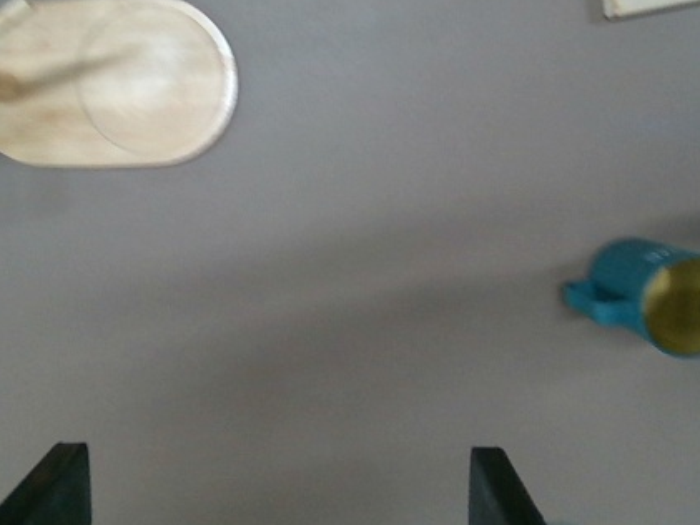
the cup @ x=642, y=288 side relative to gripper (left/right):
Right.
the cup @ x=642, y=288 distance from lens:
476mm.
